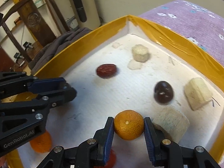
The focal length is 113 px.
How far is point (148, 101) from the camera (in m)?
0.139
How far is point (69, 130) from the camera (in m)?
0.126
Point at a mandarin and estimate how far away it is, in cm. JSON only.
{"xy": [128, 126], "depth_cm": 10.1}
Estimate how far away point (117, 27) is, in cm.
17.8
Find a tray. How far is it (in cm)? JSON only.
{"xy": [183, 40], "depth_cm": 13.9}
